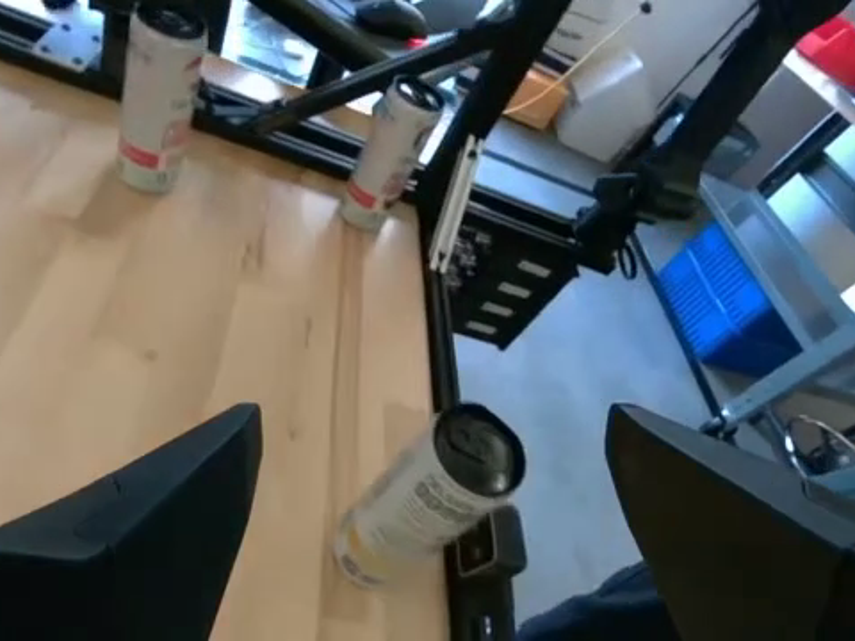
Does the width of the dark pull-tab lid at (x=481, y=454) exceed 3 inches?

No

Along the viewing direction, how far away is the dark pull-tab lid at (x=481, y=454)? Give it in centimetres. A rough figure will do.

Approximately 30 centimetres

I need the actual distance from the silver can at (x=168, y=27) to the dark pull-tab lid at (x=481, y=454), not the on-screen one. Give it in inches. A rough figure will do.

Approximately 16 inches

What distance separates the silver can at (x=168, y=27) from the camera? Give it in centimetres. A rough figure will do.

Approximately 44 centimetres

